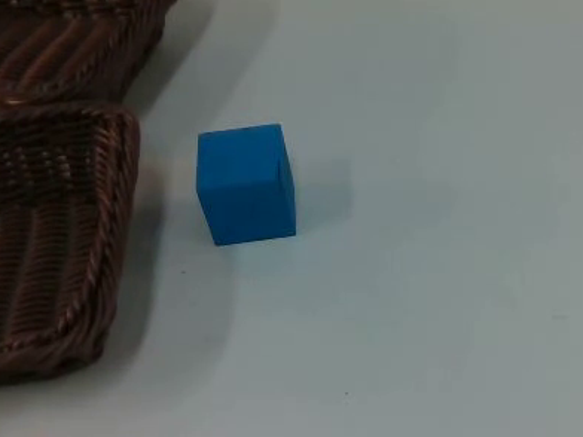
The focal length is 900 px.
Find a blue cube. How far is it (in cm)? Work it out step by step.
Location: (243, 170)
Opposite edges: (238, 130), (251, 239)
Span in pixels = sqrt((251 - 238)**2 + (239 - 130)**2) = 110 px
Physical span ~ 6.6 cm
Distance from the camera = focal length * physical span / span in pixels = 900 * 6.6 / 110 = 54.0 cm
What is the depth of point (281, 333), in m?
0.51
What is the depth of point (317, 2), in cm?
72.9
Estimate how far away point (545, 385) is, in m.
0.47
